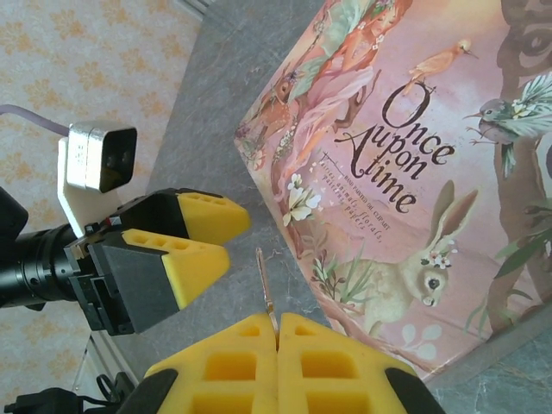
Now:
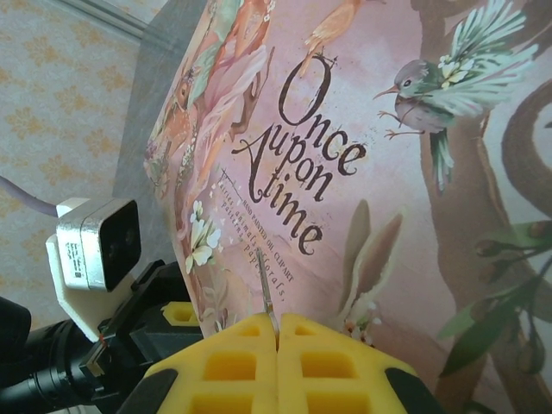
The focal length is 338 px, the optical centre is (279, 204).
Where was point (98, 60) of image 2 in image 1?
[162, 28]
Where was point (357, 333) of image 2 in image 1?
[439, 258]
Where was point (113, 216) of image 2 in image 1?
moved
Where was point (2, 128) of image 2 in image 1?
[71, 78]
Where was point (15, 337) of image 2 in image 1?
moved
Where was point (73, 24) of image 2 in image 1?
out of view
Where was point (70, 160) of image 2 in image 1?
[124, 117]
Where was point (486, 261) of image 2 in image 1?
[529, 217]
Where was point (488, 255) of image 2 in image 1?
[531, 214]
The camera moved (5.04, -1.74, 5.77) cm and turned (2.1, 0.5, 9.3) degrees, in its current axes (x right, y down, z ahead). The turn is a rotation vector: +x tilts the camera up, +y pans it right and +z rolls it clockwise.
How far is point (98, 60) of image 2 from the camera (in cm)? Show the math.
Match in image 1: (162, 28)
Lens distortion: small
Corrected for the turn = (162, 28) rotated by (-2.1, -0.5, -9.3) degrees = (135, 64)
Shift in x = 135 - 98 = 37 px
Pixels from centre = 135 - 279 = -144 px
Depth = (focal length * move right - pixels from centre * move ahead) / shift = (338 * 5.04 - (-144) * 5.77) / 37 = (1703.52 - (-830.88)) / 37 = 2534.4 / 37 = 68.5 cm
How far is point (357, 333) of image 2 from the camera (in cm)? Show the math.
Match in image 1: (439, 258)
Lens distortion: small
Corrected for the turn = (439, 258) rotated by (-2.1, -0.5, -9.3) degrees = (444, 244)
Shift in y = 244 - 333 = -89 px
Pixels from centre = 244 - 204 = 40 px
Depth = (focal length * move down - pixels from centre * move ahead) / shift = (338 * (-1.74) - 40 * 5.77) / (-89) = (-588.12 - 230.8) / (-89) = -818.92 / (-89) = 9.2 cm
